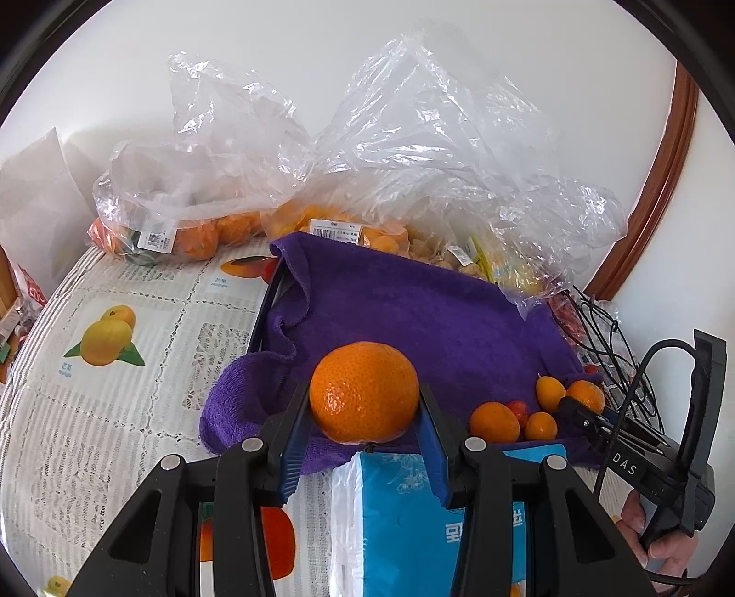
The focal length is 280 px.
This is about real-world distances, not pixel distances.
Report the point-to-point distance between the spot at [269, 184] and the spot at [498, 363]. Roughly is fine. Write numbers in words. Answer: Twenty-seven centimetres
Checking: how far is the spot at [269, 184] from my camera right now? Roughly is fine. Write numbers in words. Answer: Seventeen centimetres
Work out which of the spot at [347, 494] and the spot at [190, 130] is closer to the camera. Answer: The spot at [347, 494]
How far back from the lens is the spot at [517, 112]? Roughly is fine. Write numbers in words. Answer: Twenty centimetres
